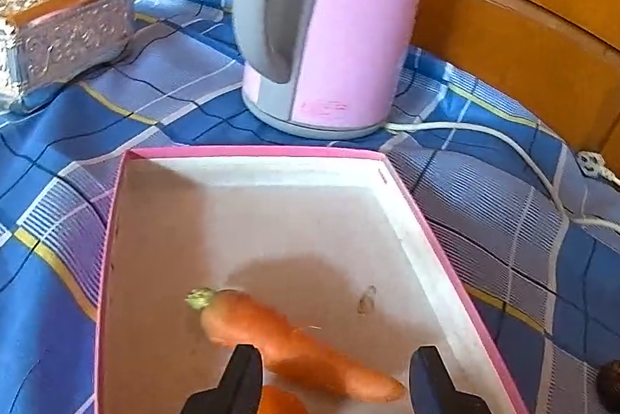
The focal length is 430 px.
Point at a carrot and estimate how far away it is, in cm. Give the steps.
Location: (233, 318)
Edges: (188, 296), (391, 400)
Size in the image = sqrt((391 - 188)**2 + (400 - 296)**2) = 228 px
Real size ~ 10.8 cm
Depth = focal length * real size / size in the image = 430 * 10.8 / 228 = 20.4 cm
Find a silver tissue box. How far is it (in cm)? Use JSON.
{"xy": [22, 45], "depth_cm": 27.0}
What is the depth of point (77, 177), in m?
0.249
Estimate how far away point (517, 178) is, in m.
0.371
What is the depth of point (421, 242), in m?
0.269
